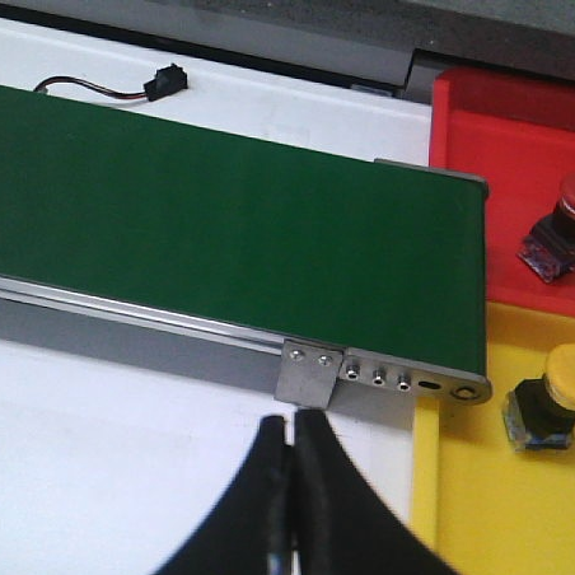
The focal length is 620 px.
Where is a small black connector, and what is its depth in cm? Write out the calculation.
Pixel: (171, 79)
Opposite edges: (145, 90), (185, 74)
Size in the image = sqrt((185 - 145)**2 + (90 - 74)**2) = 43 px
Physical size ~ 3.8 cm
Depth = focal length * physical size / size in the image = 620 * 3.8 / 43 = 54.8 cm
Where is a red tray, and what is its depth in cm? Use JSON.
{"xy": [518, 132], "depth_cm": 56.2}
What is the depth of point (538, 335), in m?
0.418
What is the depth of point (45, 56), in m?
0.560
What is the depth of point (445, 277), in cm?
36.8
